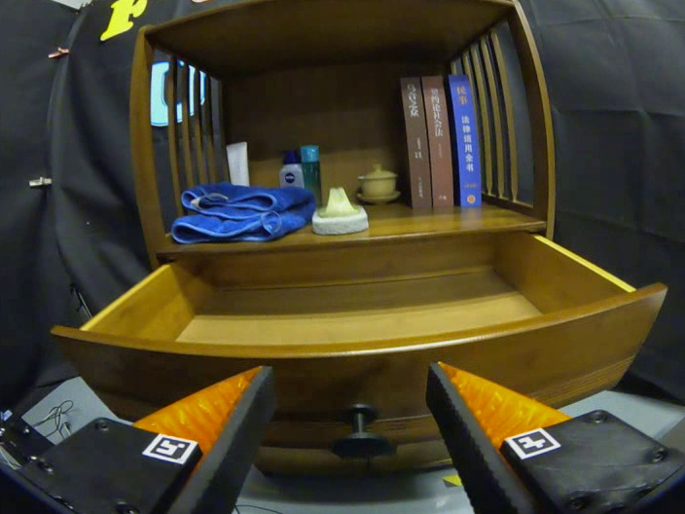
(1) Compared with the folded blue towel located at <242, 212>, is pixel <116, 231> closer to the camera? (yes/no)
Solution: No
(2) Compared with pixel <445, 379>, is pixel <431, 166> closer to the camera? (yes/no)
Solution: No
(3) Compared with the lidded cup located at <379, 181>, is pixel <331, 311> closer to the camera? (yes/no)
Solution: Yes
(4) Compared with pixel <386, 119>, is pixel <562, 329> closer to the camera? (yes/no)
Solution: Yes
